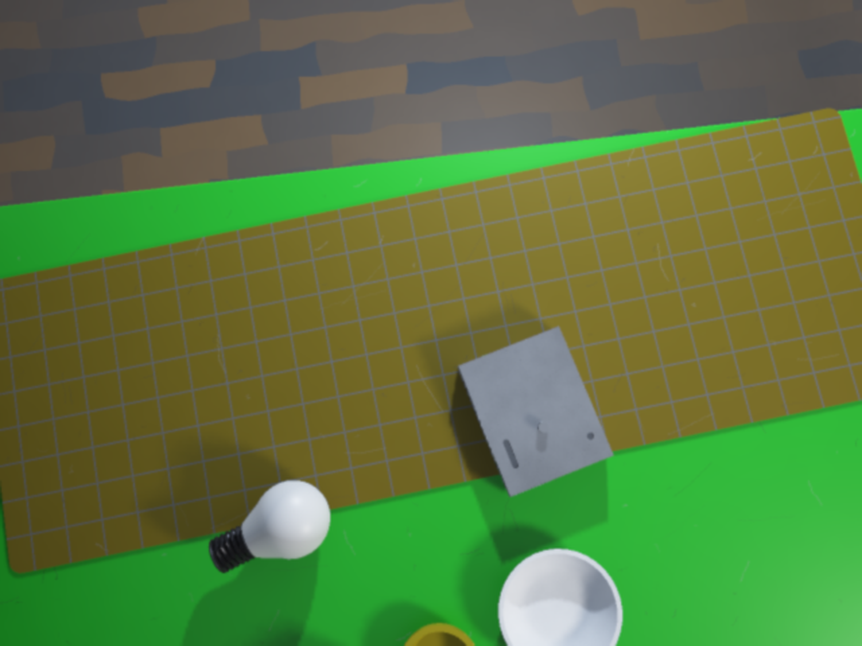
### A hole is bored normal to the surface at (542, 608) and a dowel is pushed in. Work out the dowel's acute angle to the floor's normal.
0°

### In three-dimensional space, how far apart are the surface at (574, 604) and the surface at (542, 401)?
5.8 inches

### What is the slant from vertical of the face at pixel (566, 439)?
90°

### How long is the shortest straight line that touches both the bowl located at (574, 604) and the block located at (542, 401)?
1.7 inches

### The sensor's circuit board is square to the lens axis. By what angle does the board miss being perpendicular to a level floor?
82°

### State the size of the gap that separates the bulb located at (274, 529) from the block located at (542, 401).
4.8 inches

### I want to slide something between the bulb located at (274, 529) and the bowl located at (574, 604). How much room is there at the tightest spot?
5.0 inches

